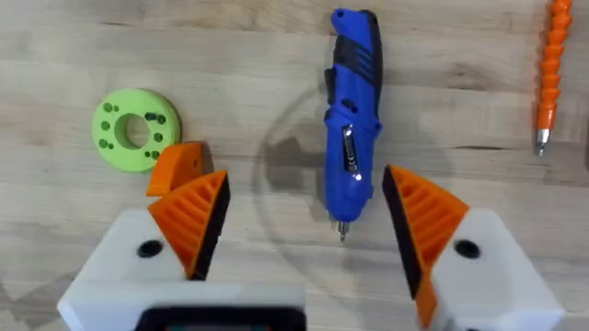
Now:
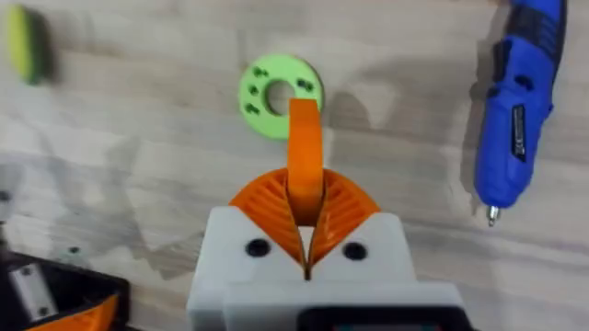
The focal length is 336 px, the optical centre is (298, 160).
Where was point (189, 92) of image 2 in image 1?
[41, 129]
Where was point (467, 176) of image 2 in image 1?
[321, 194]
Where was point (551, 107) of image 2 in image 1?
[379, 126]
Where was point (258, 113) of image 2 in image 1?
[112, 148]
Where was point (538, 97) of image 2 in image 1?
[363, 117]
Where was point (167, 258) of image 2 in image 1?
[33, 308]
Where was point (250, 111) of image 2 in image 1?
[105, 146]
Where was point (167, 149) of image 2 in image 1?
[22, 190]
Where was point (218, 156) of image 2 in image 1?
[79, 194]
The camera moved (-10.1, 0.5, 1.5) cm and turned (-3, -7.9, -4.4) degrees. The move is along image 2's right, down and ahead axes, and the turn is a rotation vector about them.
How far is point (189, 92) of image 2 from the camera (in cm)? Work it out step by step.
Match in image 1: (41, 129)
Lens distortion: small
Corrected for the turn = (41, 129) rotated by (3, 7.9, 4.4) degrees = (110, 98)
Parallax in x = 110 - 189 = -79 px
Pixels from centre = 110 - 298 = -188 px
Depth = (focal length * move right - pixels from centre * move ahead) / parallax = (336 * (-10.1) - (-188) * 1.5) / (-79) = (-3393.6 - (-282)) / (-79) = -3111.6 / (-79) = 39.4 cm
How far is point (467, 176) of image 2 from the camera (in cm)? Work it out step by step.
Match in image 1: (321, 194)
Lens distortion: small
Corrected for the turn = (321, 194) rotated by (3, 7.9, 4.4) degrees = (366, 180)
Parallax in x = 366 - 467 = -101 px
Pixels from centre = 366 - 298 = 68 px
Depth = (focal length * move right - pixels from centre * move ahead) / parallax = (336 * (-10.1) - 68 * 1.5) / (-101) = (-3393.6 - 102) / (-101) = -3495.6 / (-101) = 34.6 cm
